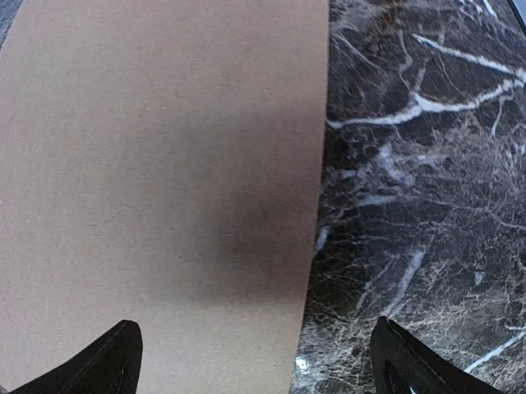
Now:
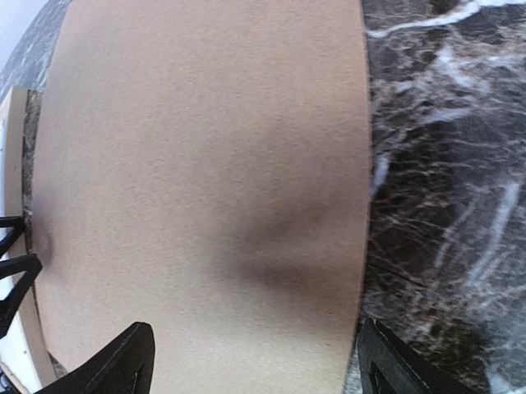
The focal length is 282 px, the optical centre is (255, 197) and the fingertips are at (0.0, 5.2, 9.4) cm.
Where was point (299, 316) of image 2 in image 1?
[252, 345]
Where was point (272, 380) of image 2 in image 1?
out of view
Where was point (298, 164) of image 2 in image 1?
[257, 230]
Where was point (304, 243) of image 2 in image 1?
[258, 291]
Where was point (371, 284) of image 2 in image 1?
[308, 320]
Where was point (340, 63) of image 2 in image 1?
[301, 148]
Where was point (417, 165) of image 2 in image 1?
[349, 236]
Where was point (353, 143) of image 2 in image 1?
[304, 218]
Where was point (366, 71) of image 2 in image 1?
[321, 158]
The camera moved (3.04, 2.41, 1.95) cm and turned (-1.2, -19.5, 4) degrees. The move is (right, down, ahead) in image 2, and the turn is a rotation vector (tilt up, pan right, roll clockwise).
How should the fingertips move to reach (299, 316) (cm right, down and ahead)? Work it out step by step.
Match in image 1: (252, 345)
Lens distortion: significant, but it mostly cancels in the depth
Corrected for the turn = (252, 345) rotated by (1.2, 19.5, -4) degrees = (362, 343)
Parallax in x = 362 - 299 = 63 px
Pixels from centre = 362 - 255 = 107 px
Depth = (focal length * move right - pixels from centre * move ahead) / parallax = (282 * 3.04 - 107 * 1.95) / 63 = (857.28 - 208.65) / 63 = 648.63 / 63 = 10.3 cm
Right of the camera: about 1.7 cm
Down from the camera: about 4.7 cm
From the fingertips = (right, down, depth) - fingertips = (1.7, 4.7, 10.3) - (0.0, 5.2, 9.4) = (1.7, -0.5, 0.9) cm
Between the fingers? maybe
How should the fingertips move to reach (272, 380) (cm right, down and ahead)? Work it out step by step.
Match in image 1: out of view, so can't triangulate
Depth: about 11.1 cm
Right of the camera: about 0.8 cm
Down from the camera: about 8.5 cm
From the fingertips = (right, down, depth) - fingertips = (0.8, 8.5, 11.1) - (0.0, 5.2, 9.4) = (0.8, 3.3, 1.7) cm
Between the fingers? no
